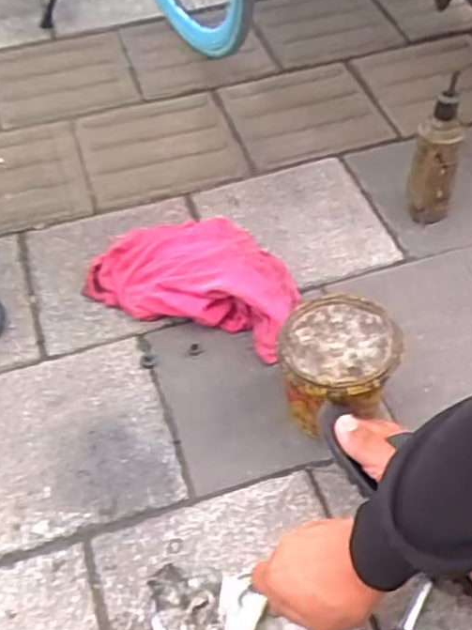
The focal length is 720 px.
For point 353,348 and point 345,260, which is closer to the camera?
point 353,348

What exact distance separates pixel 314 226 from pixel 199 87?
0.366 metres

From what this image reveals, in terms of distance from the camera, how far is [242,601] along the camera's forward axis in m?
0.629

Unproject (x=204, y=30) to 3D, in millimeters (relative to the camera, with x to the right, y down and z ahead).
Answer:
(-55, -491, 1286)

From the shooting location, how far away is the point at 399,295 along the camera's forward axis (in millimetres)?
946

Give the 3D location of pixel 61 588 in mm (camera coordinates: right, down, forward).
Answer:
(-176, 275, 713)

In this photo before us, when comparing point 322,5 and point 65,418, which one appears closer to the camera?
point 65,418

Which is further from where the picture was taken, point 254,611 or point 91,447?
point 91,447

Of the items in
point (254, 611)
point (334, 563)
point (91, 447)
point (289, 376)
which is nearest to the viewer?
point (334, 563)

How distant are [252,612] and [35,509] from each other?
28.1 cm

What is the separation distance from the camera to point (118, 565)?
725 mm

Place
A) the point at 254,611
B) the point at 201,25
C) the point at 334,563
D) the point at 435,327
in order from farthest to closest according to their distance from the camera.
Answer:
the point at 201,25
the point at 435,327
the point at 254,611
the point at 334,563

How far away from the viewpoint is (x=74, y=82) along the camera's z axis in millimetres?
1219

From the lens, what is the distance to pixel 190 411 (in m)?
0.848

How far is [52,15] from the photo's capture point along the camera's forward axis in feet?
4.283

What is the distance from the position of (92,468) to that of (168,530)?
118 mm

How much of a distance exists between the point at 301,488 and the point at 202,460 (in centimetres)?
11.5

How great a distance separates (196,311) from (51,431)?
0.226 meters

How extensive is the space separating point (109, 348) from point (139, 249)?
0.149m

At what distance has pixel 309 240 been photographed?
3.344 feet

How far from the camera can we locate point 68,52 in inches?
49.49

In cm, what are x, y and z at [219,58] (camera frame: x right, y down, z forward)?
(-2.8, -42.9, 124.4)

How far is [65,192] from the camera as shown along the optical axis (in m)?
1.079
